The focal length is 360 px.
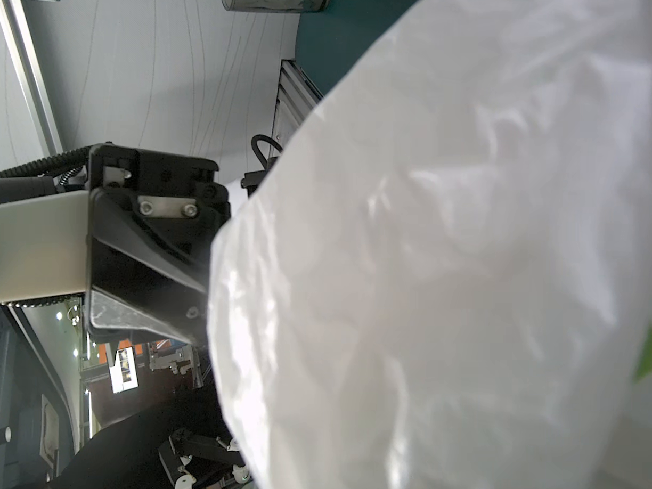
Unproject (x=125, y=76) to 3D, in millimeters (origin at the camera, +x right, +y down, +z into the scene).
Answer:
(-339, -265, 601)

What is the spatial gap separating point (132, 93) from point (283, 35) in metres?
0.284

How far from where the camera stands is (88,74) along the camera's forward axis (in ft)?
1.889

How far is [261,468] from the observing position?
0.062 meters

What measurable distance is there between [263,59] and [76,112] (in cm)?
33.6

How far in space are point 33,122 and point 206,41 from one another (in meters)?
0.309

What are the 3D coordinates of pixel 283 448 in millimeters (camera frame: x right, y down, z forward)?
(-7, 32, 61)

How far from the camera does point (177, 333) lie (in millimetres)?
118

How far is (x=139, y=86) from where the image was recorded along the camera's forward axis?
0.621 meters

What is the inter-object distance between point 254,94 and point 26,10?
0.353 metres

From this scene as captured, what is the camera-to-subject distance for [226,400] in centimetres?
6.8

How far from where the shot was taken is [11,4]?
18.71 inches

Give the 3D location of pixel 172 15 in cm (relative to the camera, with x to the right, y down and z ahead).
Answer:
(-24.5, -34.2, 57.1)

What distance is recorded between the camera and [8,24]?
48.3 centimetres

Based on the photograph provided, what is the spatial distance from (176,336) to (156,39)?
61.9 cm

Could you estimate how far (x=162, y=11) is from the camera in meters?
0.562

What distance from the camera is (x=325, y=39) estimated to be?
1.804 feet
